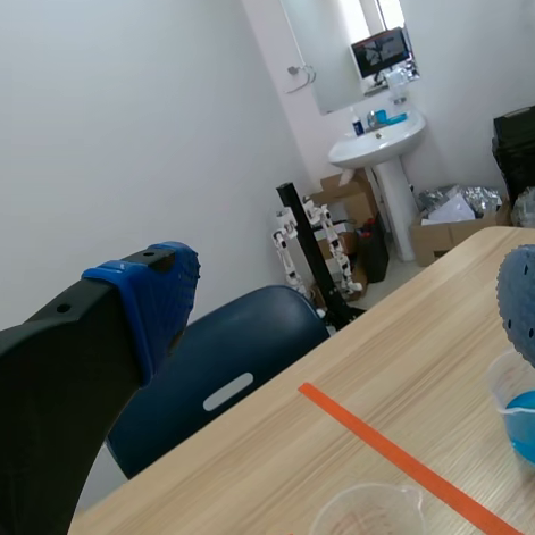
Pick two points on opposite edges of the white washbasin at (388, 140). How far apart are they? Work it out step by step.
Physical span ≈ 50.2 cm
Edge pixels: (332, 163), (425, 125)
Span in pixels = √((425 − 332)² + (163 − 125)²) = 100 px
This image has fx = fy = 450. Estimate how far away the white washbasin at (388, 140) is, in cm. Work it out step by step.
Depth = focal length × physical span ÷ span in pixels = 450 × 50.2 ÷ 100 = 225.9 cm
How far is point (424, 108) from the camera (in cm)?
243.4
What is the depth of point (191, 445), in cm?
64.8
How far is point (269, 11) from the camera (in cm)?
236.2
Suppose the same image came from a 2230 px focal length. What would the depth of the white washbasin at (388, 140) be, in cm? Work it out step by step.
Depth = focal length × physical span ÷ span in pixels = 2230 × 50.2 ÷ 100 = 1119.5 cm
